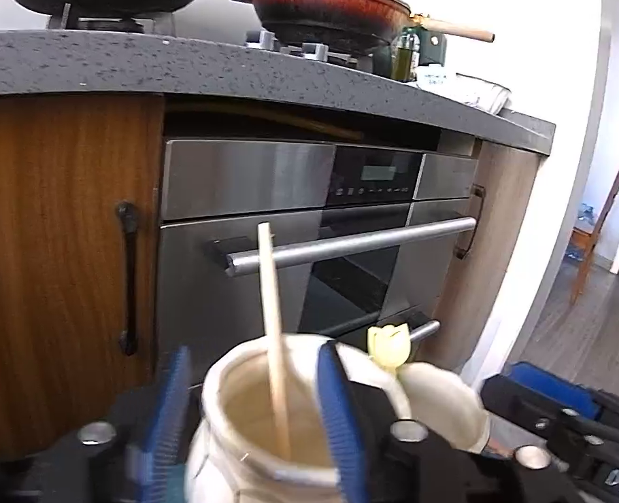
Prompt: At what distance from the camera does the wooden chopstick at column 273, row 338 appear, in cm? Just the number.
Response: 18.1

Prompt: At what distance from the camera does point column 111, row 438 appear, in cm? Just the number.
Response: 7.2

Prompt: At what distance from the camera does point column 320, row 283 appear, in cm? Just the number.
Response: 54.3

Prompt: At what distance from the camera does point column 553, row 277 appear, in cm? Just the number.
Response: 120.9

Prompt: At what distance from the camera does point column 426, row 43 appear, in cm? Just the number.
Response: 102.9

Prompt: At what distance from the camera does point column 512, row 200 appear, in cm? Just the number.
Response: 93.7

